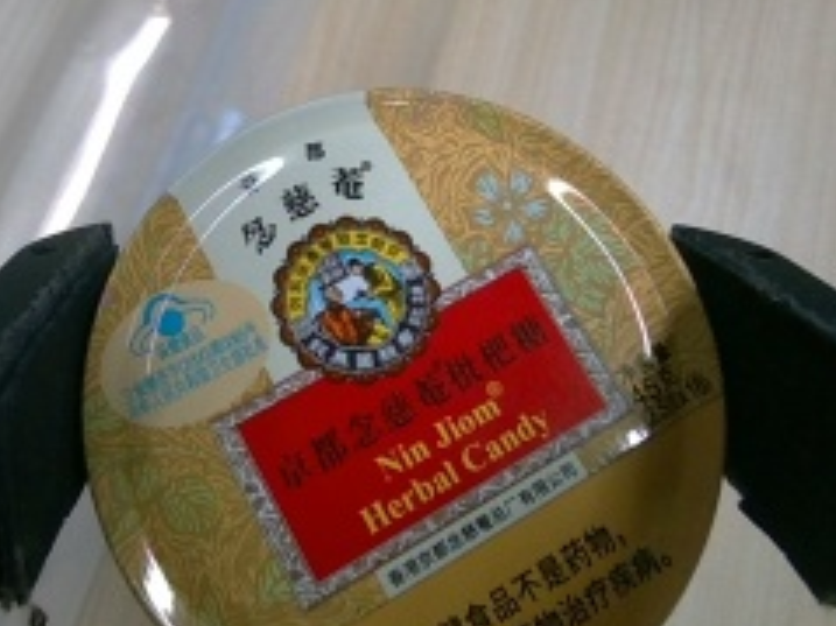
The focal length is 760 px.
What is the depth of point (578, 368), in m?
0.08
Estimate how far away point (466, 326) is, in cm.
7.9
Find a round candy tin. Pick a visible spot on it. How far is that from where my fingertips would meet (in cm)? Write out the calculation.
Where the fingertips would meet: pixel (386, 274), depth ≈ 11.4 cm
Round candy tin: pixel (407, 389), depth ≈ 7.7 cm
Forward = object depth − fingertip depth = 7.7 − 11.4 = -3.7 cm
Right of the fingertips ≈ -0.1 cm
Down from the fingertips ≈ 0.9 cm
Total distance = √(forward² + right² + down²) = √((-3.7)² + (-0.1)² + 0.9²) = 3.8 cm
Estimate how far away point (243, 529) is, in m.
0.07
